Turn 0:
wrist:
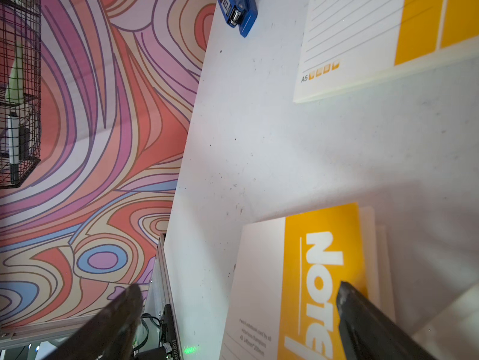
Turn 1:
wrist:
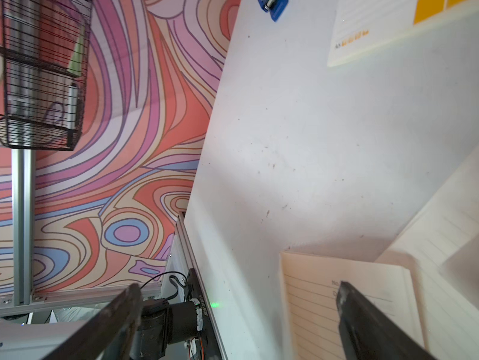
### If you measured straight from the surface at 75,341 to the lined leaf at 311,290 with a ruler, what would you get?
20.5 cm

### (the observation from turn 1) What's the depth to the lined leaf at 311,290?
21.2 cm

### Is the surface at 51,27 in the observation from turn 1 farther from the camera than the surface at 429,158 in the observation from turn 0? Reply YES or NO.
YES

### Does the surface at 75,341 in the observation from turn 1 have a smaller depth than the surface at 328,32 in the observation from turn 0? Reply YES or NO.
YES

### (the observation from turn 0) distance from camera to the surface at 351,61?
14.0 cm

